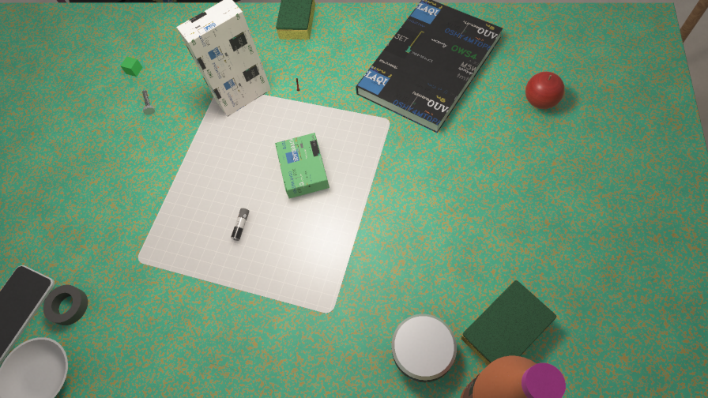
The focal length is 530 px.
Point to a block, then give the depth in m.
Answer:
(131,66), 0.949 m

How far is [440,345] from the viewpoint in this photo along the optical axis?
684mm

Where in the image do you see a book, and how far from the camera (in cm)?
[429, 63], 89.5 cm

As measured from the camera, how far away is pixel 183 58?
97.7 centimetres

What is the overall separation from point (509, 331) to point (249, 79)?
561 millimetres

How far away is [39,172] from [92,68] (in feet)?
0.735

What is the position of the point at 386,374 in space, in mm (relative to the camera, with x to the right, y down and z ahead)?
(44, 237, 708)

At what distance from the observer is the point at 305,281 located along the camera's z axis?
2.533 ft

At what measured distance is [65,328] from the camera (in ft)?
2.537

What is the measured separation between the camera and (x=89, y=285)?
0.799 meters

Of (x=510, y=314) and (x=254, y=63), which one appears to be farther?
(x=254, y=63)

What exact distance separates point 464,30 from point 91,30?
715mm

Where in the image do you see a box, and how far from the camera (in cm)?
(226,55), 80.5 cm

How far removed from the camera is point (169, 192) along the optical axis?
0.856m

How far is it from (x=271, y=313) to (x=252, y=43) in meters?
0.414

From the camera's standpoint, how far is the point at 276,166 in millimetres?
860

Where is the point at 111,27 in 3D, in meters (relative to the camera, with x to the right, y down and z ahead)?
(-0.473, -0.336, 1.027)

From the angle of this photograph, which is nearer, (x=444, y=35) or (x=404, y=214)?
(x=404, y=214)

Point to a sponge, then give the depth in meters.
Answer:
(508,324), 0.692 meters

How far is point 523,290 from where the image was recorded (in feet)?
2.328

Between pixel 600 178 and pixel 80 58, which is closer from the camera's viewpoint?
pixel 600 178
